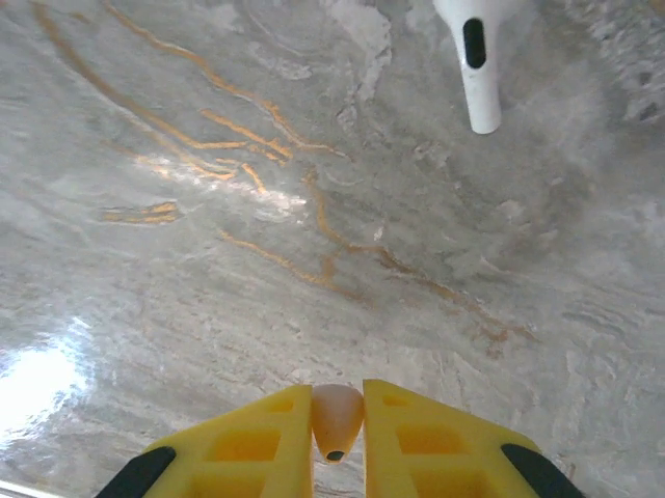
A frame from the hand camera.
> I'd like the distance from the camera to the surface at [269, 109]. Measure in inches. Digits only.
3.5
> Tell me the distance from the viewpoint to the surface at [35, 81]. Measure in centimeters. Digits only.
9.4
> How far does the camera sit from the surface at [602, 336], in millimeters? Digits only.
108
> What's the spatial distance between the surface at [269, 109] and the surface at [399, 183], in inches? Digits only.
1.3
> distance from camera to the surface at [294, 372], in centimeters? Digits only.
13.5
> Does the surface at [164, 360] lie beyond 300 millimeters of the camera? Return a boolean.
false
